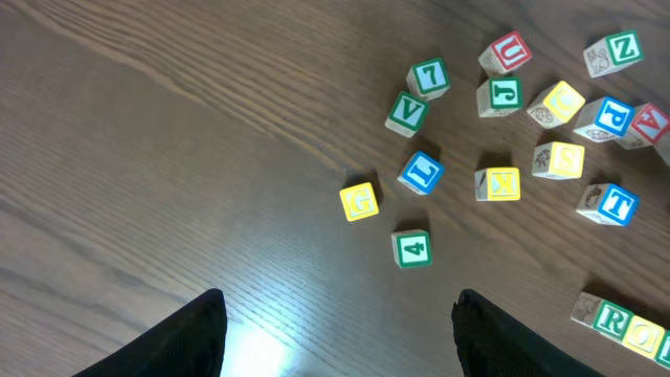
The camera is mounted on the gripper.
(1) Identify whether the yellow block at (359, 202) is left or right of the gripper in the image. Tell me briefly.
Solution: I'd say right.
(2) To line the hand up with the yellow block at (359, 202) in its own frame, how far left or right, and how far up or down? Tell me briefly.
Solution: Move 2.1 centimeters right and 7.8 centimeters down.
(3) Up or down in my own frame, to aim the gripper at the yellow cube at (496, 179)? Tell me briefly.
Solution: It's down.
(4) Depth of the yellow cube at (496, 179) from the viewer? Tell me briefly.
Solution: 31.4 centimeters.
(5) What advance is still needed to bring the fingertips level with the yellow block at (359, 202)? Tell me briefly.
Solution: That'd be 20.7 centimeters.
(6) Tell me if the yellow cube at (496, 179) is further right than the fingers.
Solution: yep
